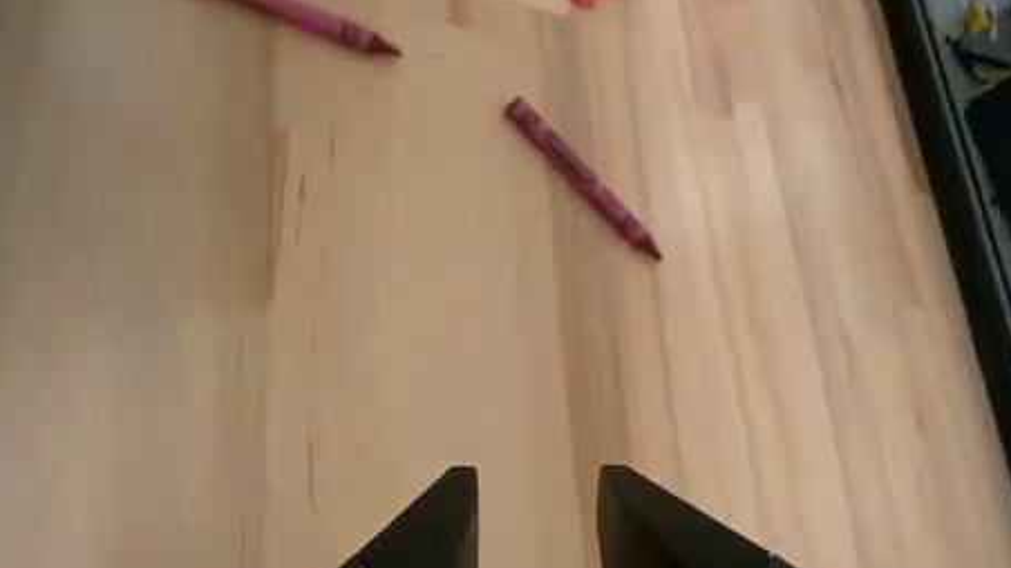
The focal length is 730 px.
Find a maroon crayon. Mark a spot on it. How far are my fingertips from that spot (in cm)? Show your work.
Where the fingertips would meet: pixel (547, 488), depth ≈ 10.9 cm
Maroon crayon: pixel (573, 168), depth ≈ 31.0 cm
Forward = object depth − fingertip depth = 31.0 − 10.9 = 20.1 cm
Right of the fingertips ≈ 3.1 cm
Down from the fingertips ≈ -10.2 cm
Distance = √(forward² + right² + down²) = √(20.1² + 3.1² + (-10.2)²) = 22.8 cm
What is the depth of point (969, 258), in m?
0.411
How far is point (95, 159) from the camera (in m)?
0.226
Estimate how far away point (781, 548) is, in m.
0.299
